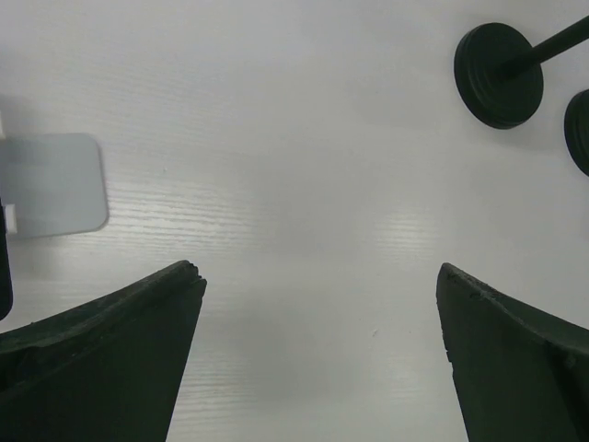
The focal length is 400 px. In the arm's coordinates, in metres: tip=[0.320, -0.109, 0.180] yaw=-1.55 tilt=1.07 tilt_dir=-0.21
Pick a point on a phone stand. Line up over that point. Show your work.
Phone stand: pixel (498, 74)
Spot straight below the gripper: (241, 274)
Offset right in the image ≈ 0.249 m
Offset up in the image ≈ 0.205 m
Image right, in the arm's axes = (cos(yaw), sin(yaw)) = (cos(-1.55), sin(-1.55)) = (0.021, -1.000)
Image up, in the arm's axes = (-sin(yaw), cos(yaw)) = (1.000, 0.021)
Move = offset right × image right + offset up × image up = 0.249 × (0.021, -1.000) + 0.205 × (1.000, 0.021) = (0.210, -0.245) m
Target = tip + move = (0.320, -0.109) + (0.210, -0.245) = (0.530, -0.354) m
Length of the move = √(0.210² + (-0.245)²) = 0.323 m
Lined up to begin with (within 0.02 m)? 0.323 ≥ 0.02, so no
